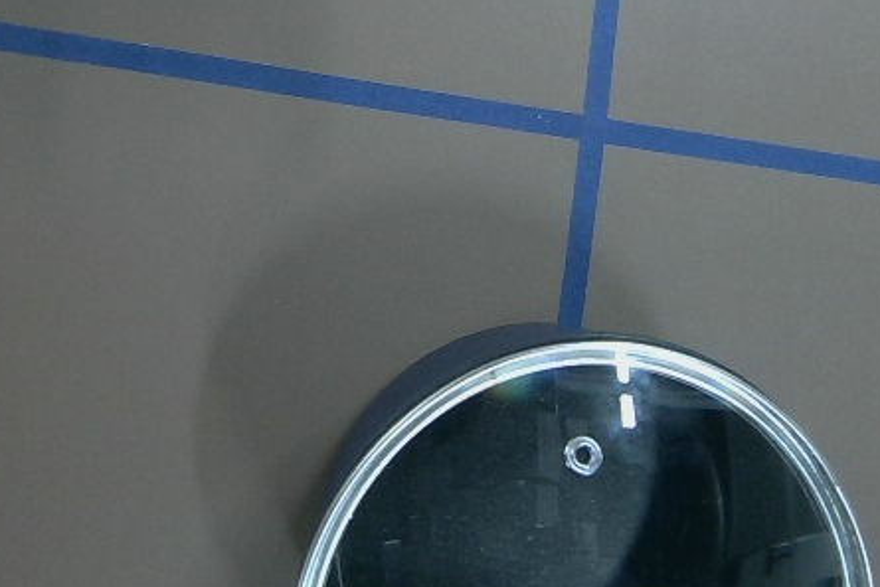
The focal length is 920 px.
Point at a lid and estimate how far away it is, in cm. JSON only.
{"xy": [584, 489], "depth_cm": 34.8}
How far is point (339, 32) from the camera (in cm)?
35.1
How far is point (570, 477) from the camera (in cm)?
34.7
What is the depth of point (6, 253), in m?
0.328
